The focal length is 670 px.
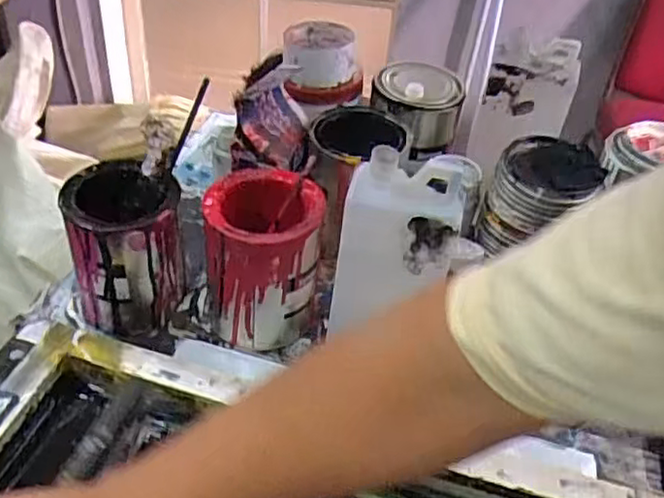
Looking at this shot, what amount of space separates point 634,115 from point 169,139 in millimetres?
1782

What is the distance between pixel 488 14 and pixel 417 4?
0.25 metres

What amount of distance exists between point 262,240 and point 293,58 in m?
0.25

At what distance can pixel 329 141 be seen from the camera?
28.57 inches

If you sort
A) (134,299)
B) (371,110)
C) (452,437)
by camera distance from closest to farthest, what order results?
(452,437), (134,299), (371,110)

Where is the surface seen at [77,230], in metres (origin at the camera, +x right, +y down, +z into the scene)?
(-0.229, -0.017, 0.592)

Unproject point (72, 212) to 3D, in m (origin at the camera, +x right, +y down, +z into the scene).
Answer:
(-0.232, -0.033, 0.589)

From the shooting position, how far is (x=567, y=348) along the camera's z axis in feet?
0.90

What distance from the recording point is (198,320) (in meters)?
0.69

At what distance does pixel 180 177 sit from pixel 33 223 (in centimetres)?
43.5

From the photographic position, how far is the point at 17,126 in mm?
1349

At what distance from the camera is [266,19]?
2114 mm

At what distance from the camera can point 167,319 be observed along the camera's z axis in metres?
0.68

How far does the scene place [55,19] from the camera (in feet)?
6.63

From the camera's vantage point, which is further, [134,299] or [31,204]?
[31,204]

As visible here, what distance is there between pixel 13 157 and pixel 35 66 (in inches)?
10.46

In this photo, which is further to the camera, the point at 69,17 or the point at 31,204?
the point at 69,17

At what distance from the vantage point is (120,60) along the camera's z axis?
87.44 inches

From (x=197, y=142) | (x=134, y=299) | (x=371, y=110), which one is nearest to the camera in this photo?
(x=134, y=299)

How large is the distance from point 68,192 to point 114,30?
1.73 m

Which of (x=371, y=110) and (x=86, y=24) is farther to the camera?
(x=86, y=24)

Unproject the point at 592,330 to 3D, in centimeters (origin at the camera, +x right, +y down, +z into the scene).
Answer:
(10.2, 3.2, 26.4)

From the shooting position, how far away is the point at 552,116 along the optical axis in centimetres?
75.7
